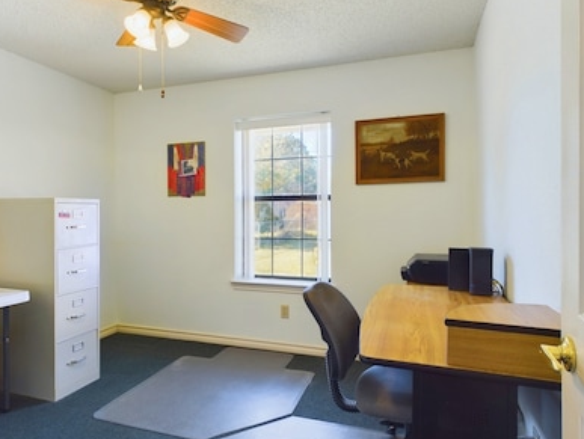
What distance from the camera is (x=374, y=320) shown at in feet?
5.30

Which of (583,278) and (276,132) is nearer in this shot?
(583,278)

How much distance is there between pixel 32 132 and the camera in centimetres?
300

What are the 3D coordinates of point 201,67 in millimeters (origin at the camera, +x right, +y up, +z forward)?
(-762, 1274, 3173)

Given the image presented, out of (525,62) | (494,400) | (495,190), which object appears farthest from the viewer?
(495,190)

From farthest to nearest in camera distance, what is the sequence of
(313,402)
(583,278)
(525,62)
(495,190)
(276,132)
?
(276,132) → (313,402) → (495,190) → (525,62) → (583,278)

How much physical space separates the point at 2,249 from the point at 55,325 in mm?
675

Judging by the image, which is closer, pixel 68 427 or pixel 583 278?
pixel 583 278

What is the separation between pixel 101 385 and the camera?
8.93 ft

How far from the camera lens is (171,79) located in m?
3.44

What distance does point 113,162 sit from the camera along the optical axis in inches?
152

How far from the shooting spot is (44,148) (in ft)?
10.2

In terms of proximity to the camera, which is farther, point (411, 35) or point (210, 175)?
point (210, 175)

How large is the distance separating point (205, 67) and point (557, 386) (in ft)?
10.1

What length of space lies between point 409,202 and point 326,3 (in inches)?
62.4

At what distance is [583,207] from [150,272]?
12.0 ft

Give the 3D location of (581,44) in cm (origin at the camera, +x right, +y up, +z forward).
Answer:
(54, 33, 74)

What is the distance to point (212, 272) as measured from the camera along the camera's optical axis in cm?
359

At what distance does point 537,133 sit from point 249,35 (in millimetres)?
1983

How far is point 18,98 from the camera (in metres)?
2.89

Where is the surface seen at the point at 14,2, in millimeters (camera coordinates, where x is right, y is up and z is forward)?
(-1596, 1249, 2134)

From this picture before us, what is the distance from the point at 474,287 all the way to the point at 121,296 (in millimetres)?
3263

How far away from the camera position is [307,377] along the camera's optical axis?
2.85m
